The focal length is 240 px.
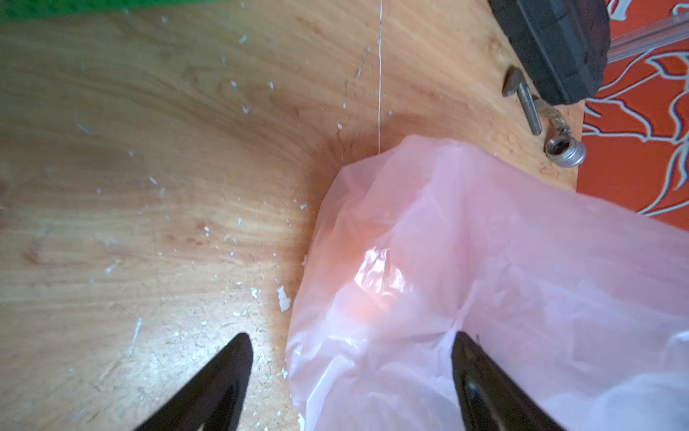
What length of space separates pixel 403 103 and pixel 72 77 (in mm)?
249

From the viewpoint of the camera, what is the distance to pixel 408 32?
0.846 feet

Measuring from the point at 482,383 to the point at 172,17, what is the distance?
0.783 ft

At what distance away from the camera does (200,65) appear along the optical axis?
163 mm

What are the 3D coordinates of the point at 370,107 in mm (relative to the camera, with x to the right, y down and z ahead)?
(20, -91, 237)

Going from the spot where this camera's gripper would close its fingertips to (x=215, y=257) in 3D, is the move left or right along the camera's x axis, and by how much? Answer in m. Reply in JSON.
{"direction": "left", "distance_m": 0.096}

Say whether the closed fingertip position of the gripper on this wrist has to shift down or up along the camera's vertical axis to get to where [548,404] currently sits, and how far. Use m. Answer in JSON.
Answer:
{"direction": "down", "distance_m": 0.038}

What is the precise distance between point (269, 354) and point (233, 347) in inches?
5.29

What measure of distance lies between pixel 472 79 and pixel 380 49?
153 millimetres

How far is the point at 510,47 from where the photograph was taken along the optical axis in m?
0.364

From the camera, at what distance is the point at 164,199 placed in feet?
0.513

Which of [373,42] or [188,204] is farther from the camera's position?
[373,42]

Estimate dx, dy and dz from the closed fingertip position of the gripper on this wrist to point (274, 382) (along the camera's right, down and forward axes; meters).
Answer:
(-0.062, 0.084, 0.105)

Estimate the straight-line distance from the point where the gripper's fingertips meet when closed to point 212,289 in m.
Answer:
0.126

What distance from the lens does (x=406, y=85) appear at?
260 mm

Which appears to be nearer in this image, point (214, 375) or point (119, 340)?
point (214, 375)

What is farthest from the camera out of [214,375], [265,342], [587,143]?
[587,143]

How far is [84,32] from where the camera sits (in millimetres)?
135

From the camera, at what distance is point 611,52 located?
556mm

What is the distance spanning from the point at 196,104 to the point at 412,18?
233 mm

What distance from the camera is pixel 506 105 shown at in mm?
366

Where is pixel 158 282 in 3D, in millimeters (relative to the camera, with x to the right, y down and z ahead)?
(-125, 46, 157)

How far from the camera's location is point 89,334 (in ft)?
0.464

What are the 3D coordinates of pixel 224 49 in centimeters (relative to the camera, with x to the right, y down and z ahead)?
(-8.9, -10.4, 17.0)

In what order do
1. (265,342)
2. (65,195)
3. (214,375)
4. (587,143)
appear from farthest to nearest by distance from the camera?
(587,143)
(265,342)
(65,195)
(214,375)

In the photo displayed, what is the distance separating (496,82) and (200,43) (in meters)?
0.369

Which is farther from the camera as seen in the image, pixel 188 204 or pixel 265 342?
pixel 265 342
